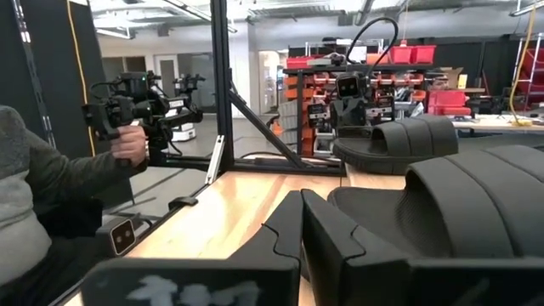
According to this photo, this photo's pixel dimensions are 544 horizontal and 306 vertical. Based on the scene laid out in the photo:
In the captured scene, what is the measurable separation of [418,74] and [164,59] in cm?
406.1

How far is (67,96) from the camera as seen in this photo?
197.9 centimetres

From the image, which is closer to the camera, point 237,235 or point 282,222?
point 282,222

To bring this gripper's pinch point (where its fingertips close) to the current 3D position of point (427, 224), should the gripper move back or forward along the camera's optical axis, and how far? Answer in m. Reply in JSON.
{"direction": "forward", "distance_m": 0.064}

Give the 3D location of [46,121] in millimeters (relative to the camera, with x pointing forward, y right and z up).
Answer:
(1883, -1576, 226)

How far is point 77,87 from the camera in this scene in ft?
6.668

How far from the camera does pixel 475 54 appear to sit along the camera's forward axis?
3501 mm

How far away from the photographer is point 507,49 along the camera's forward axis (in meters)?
3.413

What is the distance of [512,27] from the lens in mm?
3732

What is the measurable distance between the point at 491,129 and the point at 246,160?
1.932 meters

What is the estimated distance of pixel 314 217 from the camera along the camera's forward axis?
81 mm

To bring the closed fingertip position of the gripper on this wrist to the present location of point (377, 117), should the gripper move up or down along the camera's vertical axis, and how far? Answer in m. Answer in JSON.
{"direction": "up", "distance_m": 0.097}

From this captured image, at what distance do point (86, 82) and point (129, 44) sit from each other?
3.080m

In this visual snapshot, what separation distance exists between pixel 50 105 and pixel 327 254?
2442 mm

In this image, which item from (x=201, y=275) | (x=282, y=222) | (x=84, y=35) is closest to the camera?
(x=201, y=275)

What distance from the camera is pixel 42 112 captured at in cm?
186.0

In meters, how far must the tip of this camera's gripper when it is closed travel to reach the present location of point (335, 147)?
0.247

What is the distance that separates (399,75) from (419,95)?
213mm

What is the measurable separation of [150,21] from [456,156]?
5.335m

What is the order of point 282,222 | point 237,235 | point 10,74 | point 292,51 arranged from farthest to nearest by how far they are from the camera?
point 292,51 > point 10,74 > point 237,235 > point 282,222

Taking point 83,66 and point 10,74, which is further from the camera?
point 83,66

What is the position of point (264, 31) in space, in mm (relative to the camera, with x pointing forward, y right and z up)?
(4679, -143, 2100)

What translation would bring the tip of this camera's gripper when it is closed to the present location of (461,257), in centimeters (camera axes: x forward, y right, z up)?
(1.5, 7.6, -2.9)

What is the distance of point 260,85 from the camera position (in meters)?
4.900

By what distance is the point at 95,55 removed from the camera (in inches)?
83.72

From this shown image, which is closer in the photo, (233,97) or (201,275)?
(201,275)

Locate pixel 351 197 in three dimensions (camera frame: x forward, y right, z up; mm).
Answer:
(217, 62, -34)
